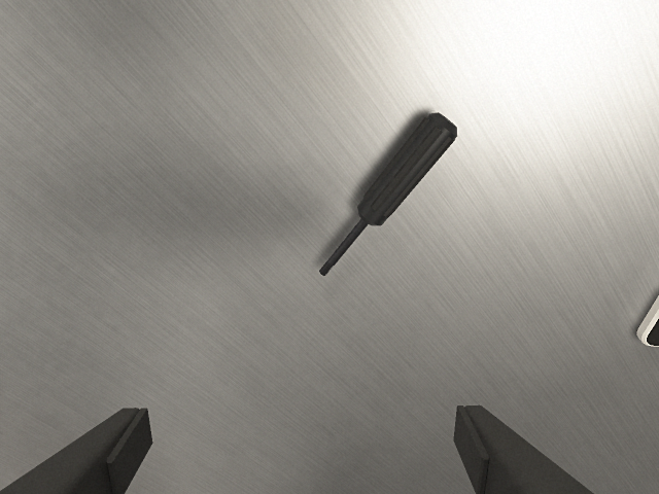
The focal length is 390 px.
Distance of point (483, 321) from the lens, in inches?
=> 10.5 inches
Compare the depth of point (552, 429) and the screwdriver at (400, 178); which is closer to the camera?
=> the screwdriver at (400, 178)
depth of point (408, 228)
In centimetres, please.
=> 23.4 centimetres
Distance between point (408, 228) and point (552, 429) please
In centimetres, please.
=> 22.7 centimetres
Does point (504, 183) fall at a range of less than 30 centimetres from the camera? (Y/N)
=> Y
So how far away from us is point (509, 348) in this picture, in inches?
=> 11.0 inches
